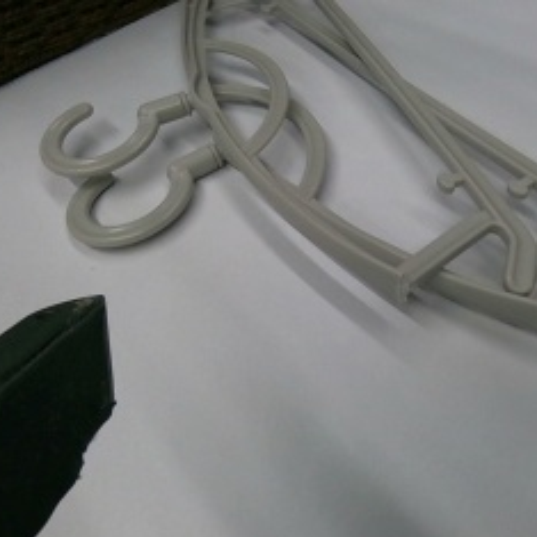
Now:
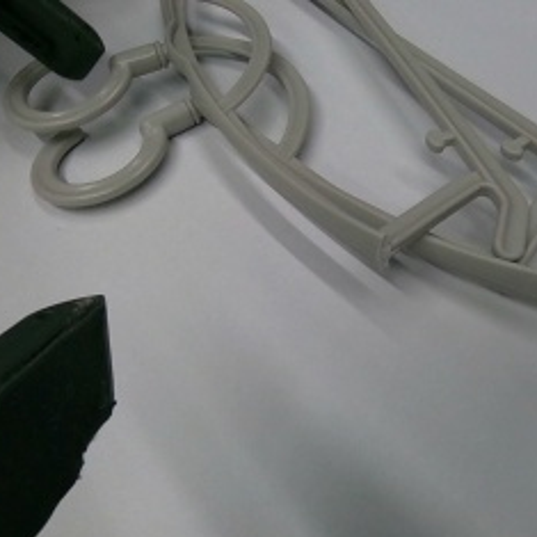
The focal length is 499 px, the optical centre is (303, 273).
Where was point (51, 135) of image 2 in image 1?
[83, 181]
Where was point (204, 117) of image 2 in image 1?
[227, 161]
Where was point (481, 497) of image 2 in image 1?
[501, 519]
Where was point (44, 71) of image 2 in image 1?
[78, 120]
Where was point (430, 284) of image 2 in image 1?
[446, 317]
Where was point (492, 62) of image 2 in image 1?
[495, 106]
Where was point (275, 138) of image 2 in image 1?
[295, 180]
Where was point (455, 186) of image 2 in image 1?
[467, 224]
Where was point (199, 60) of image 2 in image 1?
[221, 106]
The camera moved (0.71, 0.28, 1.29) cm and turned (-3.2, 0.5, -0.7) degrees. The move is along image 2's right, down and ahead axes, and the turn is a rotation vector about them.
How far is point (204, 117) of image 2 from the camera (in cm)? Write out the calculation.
Same point in image 1: (227, 161)
Lens distortion: small
Corrected for the turn = (227, 161) rotated by (3.2, -0.5, 0.7) degrees = (223, 130)
Shift in x = 223 - 204 = 19 px
Pixels from centre = 223 - 303 = -80 px
Depth = (focal length * move right - pixels from centre * move ahead) / shift = (499 * 0.71 - (-80) * 1.29) / 19 = (354.29 - (-103.2)) / 19 = 457.49 / 19 = 24.1 cm
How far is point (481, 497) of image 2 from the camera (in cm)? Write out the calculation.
Same point in image 1: (501, 519)
Lens distortion: small
Corrected for the turn = (501, 519) rotated by (3.2, -0.5, 0.7) degrees = (488, 487)
Shift in y = 487 - 497 = -10 px
Pixels from centre = 487 - 273 = 214 px
Depth = (focal length * move down - pixels from centre * move ahead) / shift = (499 * 0.28 - 214 * 1.29) / (-10) = (139.72 - 276.06) / (-10) = -136.34 / (-10) = 13.6 cm
